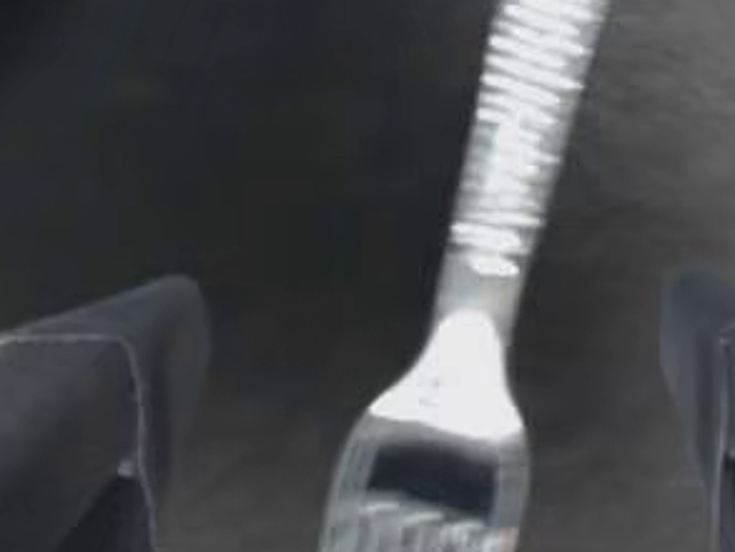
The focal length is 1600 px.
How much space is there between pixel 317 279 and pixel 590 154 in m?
0.046

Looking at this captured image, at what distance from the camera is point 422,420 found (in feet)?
0.811

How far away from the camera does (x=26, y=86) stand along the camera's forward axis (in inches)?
9.77

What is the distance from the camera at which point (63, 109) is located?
0.248 meters

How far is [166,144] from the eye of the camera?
0.247m

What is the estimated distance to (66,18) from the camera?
24.6cm

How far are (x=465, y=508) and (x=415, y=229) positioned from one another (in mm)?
44

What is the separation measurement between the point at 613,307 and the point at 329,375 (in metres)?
0.045

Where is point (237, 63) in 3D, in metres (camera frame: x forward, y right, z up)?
(0.244, -0.020, 0.032)

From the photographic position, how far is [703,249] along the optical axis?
9.44 inches

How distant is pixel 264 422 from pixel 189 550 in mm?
24

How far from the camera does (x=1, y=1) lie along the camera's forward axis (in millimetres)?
247

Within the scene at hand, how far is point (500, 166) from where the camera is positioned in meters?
0.241

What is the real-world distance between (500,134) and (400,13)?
2.4 centimetres

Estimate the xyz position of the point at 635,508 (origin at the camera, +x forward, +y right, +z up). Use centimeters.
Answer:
(24.6, 4.1, -3.6)

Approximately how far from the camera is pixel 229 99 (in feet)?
0.803

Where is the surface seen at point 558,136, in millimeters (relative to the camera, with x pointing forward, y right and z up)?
(240, 29, 21)
